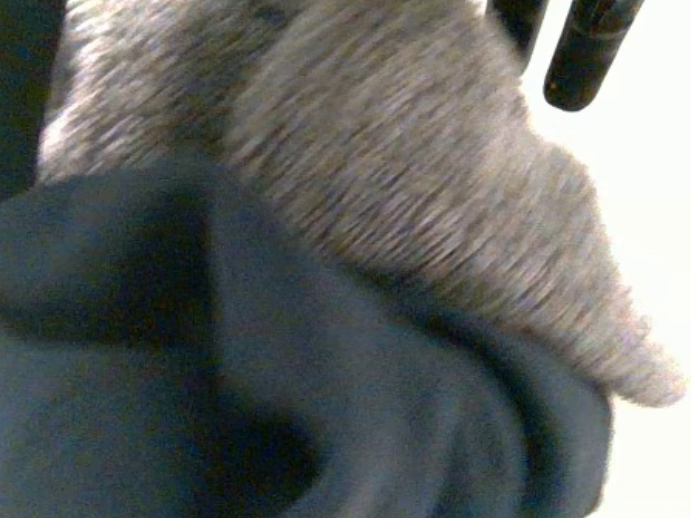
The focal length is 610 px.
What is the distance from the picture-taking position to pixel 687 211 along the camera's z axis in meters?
0.48

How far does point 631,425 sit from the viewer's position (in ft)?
1.58

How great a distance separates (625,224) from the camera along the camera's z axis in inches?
19.22

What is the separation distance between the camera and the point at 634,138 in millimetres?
488

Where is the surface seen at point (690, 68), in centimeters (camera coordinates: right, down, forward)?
(26.7, -14.8, 47.8)

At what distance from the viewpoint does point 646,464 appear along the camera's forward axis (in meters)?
0.48

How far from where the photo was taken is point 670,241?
0.48 metres

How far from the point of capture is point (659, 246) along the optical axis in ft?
1.58

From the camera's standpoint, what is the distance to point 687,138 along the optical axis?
18.79 inches

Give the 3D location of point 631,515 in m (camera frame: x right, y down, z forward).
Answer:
(0.220, 0.198, 0.481)

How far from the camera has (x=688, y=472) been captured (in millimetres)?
470
